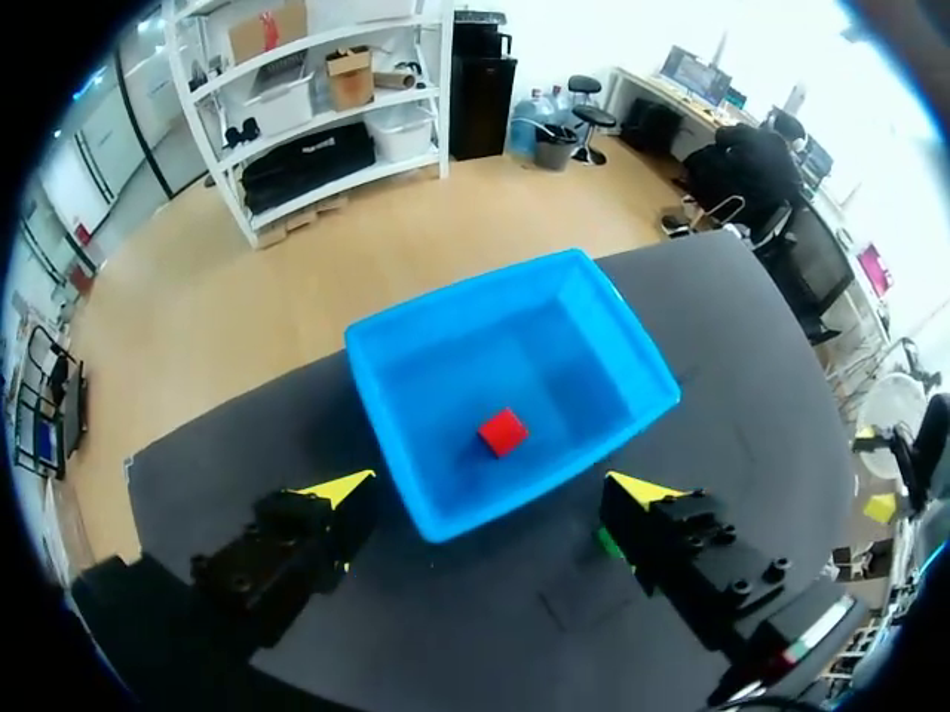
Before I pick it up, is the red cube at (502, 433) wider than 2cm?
yep
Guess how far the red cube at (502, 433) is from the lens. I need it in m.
Maybe 0.238m.
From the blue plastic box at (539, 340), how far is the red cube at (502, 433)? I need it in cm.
Somewhere around 11.2cm.
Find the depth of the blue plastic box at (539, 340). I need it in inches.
Estimated at 12.1in.
